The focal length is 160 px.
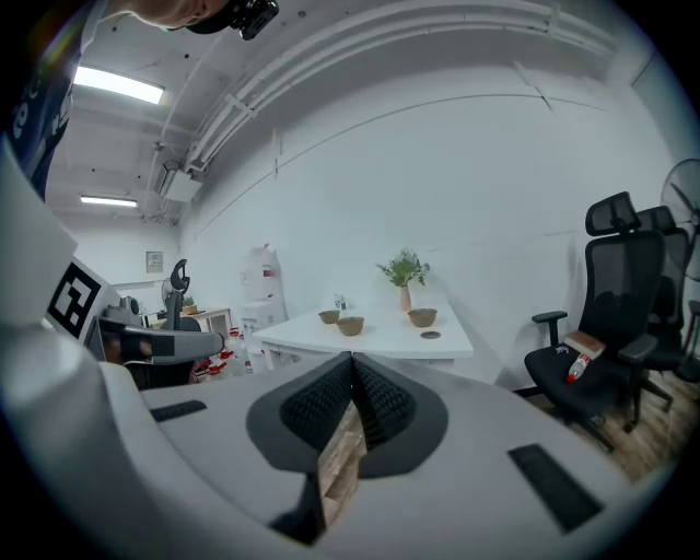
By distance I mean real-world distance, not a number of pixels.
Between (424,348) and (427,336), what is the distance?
0.084m

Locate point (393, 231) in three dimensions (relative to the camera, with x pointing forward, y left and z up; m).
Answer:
(1.017, -0.264, 0.271)

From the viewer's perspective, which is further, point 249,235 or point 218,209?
point 218,209

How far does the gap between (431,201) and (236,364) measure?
181.4cm

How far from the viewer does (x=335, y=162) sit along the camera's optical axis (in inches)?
47.02

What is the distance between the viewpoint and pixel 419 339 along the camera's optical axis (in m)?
0.482

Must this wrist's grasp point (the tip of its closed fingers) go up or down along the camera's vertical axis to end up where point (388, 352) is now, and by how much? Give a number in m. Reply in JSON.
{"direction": "down", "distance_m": 0.174}

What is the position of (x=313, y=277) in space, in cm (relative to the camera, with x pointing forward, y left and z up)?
(131.0, 30.9, -2.7)

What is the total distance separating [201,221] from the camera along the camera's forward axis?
2.590m

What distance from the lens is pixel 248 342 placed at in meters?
1.268

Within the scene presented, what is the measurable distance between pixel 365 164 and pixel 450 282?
993 mm

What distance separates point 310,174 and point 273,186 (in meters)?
0.504

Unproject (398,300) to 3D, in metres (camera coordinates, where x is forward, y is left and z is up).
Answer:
(1.017, -0.298, -0.167)

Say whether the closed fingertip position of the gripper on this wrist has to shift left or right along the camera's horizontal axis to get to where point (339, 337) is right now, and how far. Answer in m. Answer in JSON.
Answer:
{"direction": "left", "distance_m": 0.039}

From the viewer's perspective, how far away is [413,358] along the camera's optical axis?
41.3 cm

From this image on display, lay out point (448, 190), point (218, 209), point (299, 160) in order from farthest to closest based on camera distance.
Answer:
point (218, 209)
point (299, 160)
point (448, 190)

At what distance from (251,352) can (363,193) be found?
5.150 feet

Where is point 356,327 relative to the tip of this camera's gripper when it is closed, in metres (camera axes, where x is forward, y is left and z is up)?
(0.495, -0.023, -0.148)

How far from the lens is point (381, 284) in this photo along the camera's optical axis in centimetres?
106.4

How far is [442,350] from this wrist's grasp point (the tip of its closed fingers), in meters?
0.404

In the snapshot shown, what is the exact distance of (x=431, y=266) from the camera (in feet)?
3.030

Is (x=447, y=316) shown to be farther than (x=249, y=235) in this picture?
No

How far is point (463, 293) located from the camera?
84.6cm

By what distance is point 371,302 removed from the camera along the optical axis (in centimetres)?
109.8

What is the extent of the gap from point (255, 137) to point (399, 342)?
2936 millimetres

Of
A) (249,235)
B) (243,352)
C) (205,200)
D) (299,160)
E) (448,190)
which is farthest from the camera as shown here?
(205,200)

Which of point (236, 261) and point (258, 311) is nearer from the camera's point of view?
point (258, 311)
